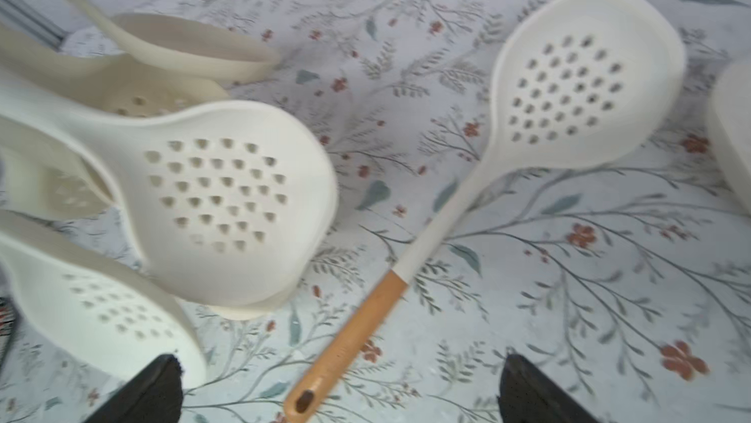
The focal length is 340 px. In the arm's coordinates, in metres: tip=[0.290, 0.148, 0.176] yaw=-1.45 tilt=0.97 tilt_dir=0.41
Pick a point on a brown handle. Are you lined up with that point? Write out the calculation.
Brown handle: pixel (302, 402)
Spot straight below the gripper: (436, 366)
Gap right in the picture ≈ -0.098 m
Gap up in the picture ≈ -0.023 m
Picture right, in the arm's axes = (cos(yaw), sin(yaw)) = (cos(-1.45), sin(-1.45)) = (0.121, -0.993)
Picture up, in the arm's axes = (-sin(yaw), cos(yaw)) = (0.993, 0.121)
Move = gap right × picture right + gap up × picture up = -0.098 × (0.121, -0.993) + (-0.023) × (0.993, 0.121) = (-0.035, 0.095) m
Goal = tip + move = (0.290, 0.148) + (-0.035, 0.095) = (0.255, 0.243) m
Length of the move = √((-0.035)² + 0.095²) = 0.101 m
Lined up (within 0.02 m)? 0.101 ≥ 0.02, so no
